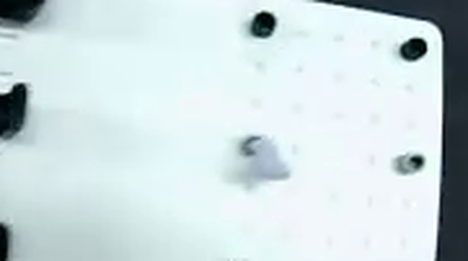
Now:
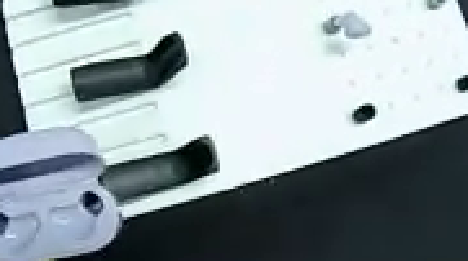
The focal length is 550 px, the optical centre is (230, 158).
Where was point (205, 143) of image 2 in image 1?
[5, 232]
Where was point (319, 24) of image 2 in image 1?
[233, 139]
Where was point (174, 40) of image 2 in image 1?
[25, 92]
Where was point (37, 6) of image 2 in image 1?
out of view
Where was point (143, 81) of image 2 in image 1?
out of view
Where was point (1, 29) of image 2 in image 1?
out of view
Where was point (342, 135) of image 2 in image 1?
out of view
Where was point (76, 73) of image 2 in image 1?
out of view
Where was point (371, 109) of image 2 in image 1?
out of view
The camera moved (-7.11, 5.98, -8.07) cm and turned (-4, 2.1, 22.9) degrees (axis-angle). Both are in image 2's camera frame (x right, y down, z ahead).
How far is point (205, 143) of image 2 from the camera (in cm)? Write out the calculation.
In image 1: (5, 232)
Lens distortion: too large to triangulate
Depth ≈ 28.6 cm
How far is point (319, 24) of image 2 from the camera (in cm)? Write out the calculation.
In image 1: (233, 139)
Lens distortion: too large to triangulate
Depth ≈ 34.0 cm
